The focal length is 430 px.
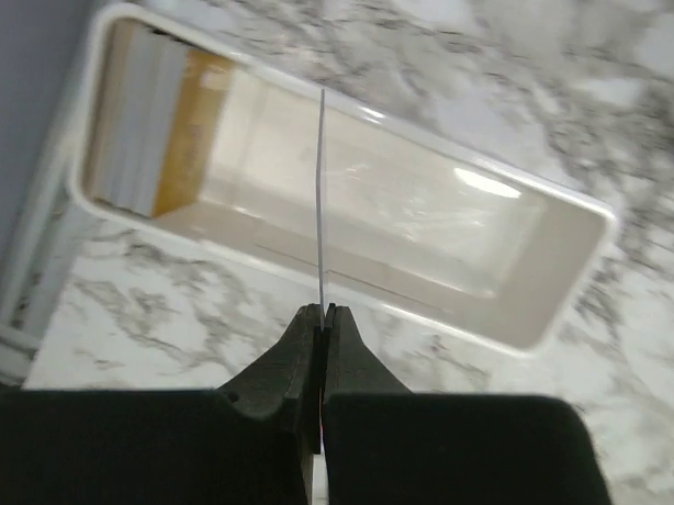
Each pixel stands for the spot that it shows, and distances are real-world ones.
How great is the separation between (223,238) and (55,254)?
6.23 inches

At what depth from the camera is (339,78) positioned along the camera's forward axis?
9.93 inches

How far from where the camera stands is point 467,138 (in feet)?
0.869

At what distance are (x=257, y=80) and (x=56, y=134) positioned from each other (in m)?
0.141

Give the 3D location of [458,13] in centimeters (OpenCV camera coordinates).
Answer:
(6.8, -13.5, 24.2)

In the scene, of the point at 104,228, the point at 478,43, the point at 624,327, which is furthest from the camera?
the point at 624,327

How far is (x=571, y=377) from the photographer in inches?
12.85

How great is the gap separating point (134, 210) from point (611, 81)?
0.282 m

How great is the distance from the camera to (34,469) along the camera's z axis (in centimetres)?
3.0

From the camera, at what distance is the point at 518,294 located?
284mm

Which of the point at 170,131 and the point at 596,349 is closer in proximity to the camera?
the point at 170,131

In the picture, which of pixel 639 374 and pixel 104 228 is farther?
pixel 639 374

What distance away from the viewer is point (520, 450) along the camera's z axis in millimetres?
30

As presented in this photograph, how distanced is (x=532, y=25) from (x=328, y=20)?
0.383 ft

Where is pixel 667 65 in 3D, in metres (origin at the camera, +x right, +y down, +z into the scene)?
(0.197, -0.112, 0.252)

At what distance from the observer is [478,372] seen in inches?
12.73

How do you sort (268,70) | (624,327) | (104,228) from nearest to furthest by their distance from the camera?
(268,70)
(104,228)
(624,327)

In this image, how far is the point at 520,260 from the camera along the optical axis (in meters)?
0.287

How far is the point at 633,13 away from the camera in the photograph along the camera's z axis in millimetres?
242

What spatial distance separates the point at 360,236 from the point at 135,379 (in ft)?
0.657

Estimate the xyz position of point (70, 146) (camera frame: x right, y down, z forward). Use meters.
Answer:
(-0.174, -0.069, 0.283)

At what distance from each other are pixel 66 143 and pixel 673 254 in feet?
1.372
